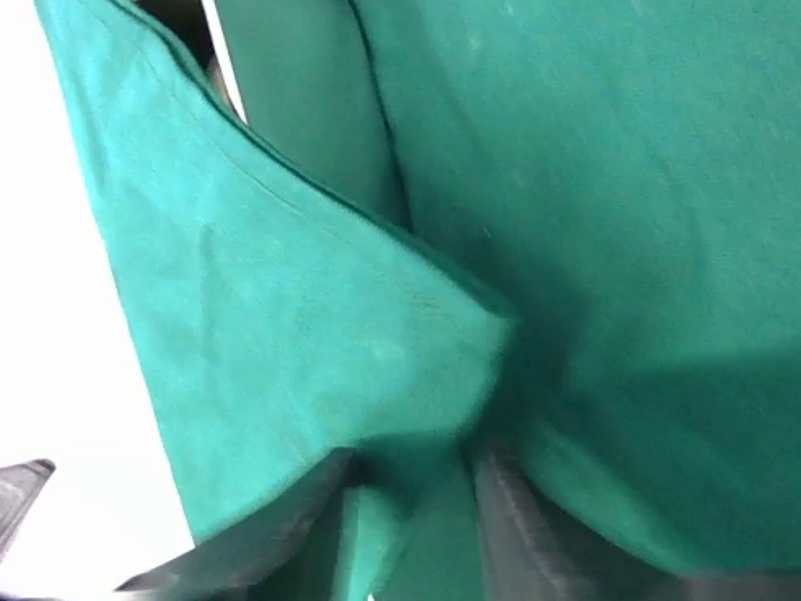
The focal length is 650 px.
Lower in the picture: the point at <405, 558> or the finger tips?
the point at <405, 558>
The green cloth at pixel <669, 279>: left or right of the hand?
right
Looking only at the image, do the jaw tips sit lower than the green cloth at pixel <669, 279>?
yes
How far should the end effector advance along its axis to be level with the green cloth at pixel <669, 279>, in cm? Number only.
1.0
